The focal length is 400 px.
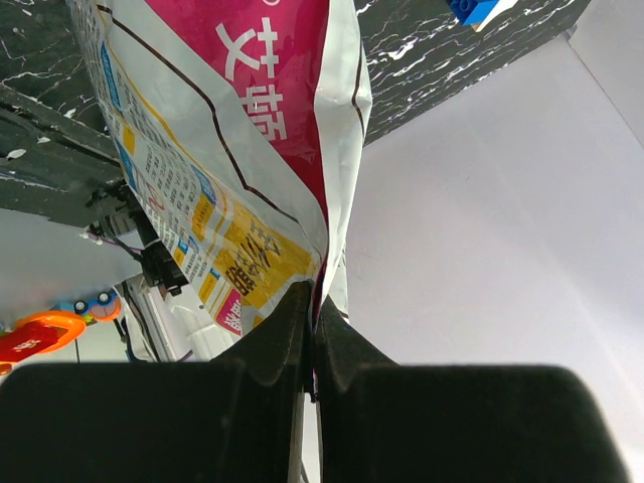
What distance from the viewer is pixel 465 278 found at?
0.751 metres

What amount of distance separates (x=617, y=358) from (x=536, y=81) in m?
0.541

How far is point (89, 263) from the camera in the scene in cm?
69.1

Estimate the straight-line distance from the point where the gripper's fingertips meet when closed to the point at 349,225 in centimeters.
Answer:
66.3

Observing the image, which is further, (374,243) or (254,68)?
(374,243)

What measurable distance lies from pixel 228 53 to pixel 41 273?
673 mm

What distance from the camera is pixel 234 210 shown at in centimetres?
16.5

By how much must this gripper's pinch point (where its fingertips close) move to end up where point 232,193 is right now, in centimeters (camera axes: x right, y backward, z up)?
(-3.1, -0.9, 3.9)

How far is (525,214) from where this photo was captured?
0.746m

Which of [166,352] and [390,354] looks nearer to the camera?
[390,354]

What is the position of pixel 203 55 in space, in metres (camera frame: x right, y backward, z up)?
(-0.038, -0.134, 0.065)

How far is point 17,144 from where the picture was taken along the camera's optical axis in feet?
1.220

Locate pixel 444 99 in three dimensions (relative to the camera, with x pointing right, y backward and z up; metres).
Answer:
(0.250, -0.757, 0.281)

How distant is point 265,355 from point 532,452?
57 millimetres

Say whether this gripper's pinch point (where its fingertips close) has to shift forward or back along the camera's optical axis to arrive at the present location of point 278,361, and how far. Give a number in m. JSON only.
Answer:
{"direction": "back", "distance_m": 0.074}

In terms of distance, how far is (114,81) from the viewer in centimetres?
18.0

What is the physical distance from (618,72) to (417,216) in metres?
0.432

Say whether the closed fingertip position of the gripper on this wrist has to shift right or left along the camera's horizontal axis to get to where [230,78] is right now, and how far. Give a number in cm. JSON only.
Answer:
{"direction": "left", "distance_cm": 2.6}

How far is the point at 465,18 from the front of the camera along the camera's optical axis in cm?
47.2

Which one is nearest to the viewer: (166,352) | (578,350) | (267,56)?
(267,56)

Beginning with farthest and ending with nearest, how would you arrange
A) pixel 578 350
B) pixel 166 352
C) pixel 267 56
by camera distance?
pixel 166 352 > pixel 578 350 > pixel 267 56

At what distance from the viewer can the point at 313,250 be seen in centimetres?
13.8

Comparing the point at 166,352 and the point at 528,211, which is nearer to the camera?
the point at 528,211

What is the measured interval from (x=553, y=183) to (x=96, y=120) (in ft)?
2.500

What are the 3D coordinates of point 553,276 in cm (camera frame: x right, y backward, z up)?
(44.4, -72.4, -5.8)

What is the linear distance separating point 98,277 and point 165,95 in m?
0.733

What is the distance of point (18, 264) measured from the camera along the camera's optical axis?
1.900 ft
